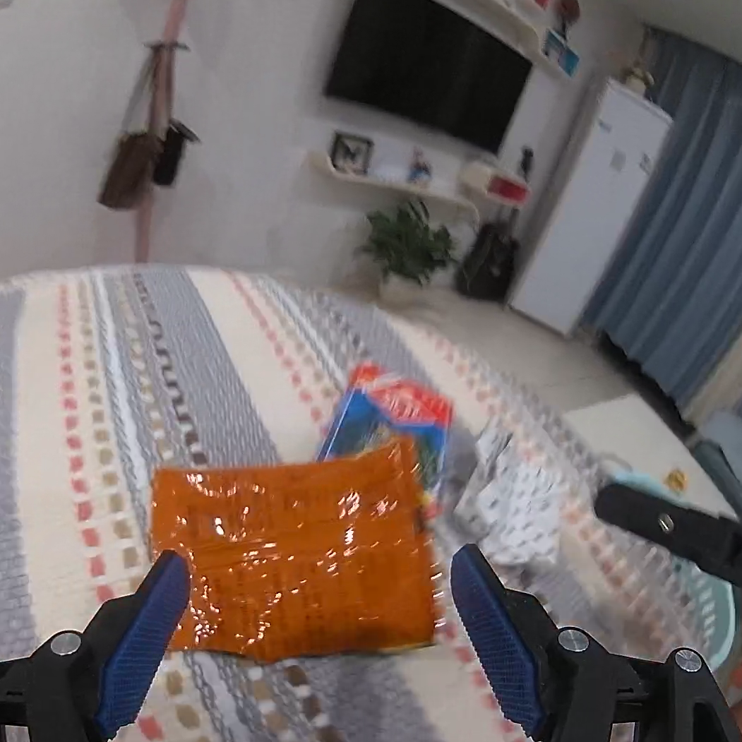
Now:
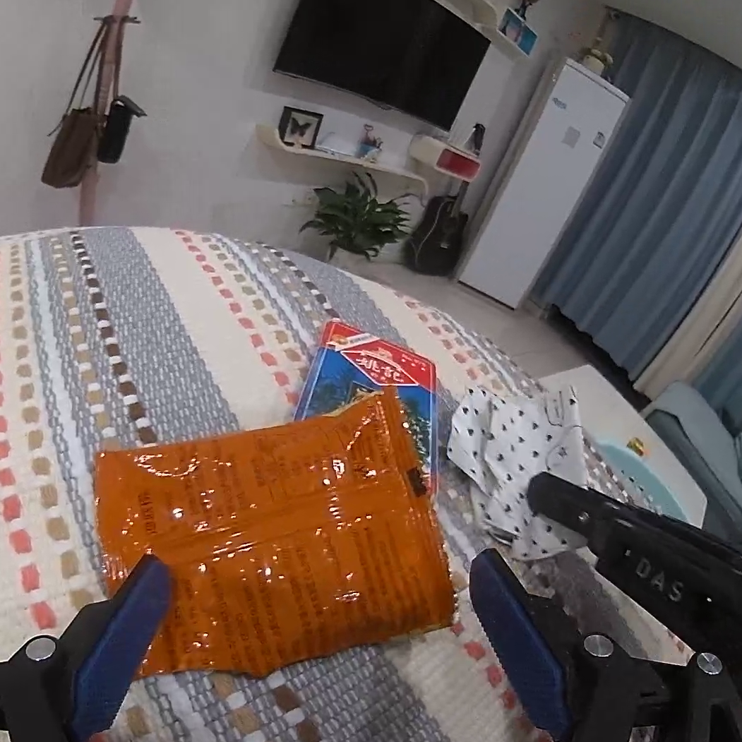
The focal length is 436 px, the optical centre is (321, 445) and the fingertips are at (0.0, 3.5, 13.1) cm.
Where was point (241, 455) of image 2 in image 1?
[273, 483]
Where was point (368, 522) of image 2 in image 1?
[374, 547]
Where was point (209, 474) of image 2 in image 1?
[246, 496]
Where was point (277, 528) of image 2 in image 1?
[297, 545]
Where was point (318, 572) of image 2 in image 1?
[324, 584]
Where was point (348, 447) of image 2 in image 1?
[364, 486]
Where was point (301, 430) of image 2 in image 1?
[325, 468]
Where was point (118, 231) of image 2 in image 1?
[175, 272]
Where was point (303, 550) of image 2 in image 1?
[315, 565]
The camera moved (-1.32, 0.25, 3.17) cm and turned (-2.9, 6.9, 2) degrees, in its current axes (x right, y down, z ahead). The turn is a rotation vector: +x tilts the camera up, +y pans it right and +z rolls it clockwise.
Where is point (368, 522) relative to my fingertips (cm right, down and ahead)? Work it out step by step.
In image 1: (374, 547)
Lens distortion: small
Without the rotation = (374, 547) rotated by (2.9, -6.9, -2) degrees = (324, 522)
Parallax in x = 324 - 368 = -44 px
Pixels from centre = 324 - 321 = 3 px
Depth = (focal length × move right - pixels from centre × move ahead) / parallax = (436 × (-1.32) - 3 × 3.17) / (-44) = (-575.52 - 9.51) / (-44) = -585.03 / (-44) = 13.3 cm
Right of the camera = (x - centre x) × depth / focal length = (368 - 321) × 13.3 / 436 = 1.4 cm
Down from the camera = (y - centre y) × depth / focal length = (522 - 445) × 13.3 / 436 = 2.3 cm
From the fingertips = (right, down, depth) - fingertips = (1.4, 2.3, 13.3) - (0.0, 3.5, 13.1) = (1.4, -1.2, 0.2) cm
If I closed now, would that point be between the fingertips? maybe
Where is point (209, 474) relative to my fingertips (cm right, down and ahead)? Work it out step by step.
In image 1: (246, 496)
Lens distortion: too large to triangulate
Depth ≈ 13.1 cm
Right of the camera = (x - centre x) × depth / focal length = (209 - 321) × 13.1 / 436 = -3.4 cm
Down from the camera = (y - centre y) × depth / focal length = (474 - 445) × 13.1 / 436 = 0.9 cm
From the fingertips = (right, down, depth) - fingertips = (-3.4, 0.9, 13.1) - (0.0, 3.5, 13.1) = (-3.4, -2.6, 0.0) cm
If I closed now, would that point be between the fingertips? no
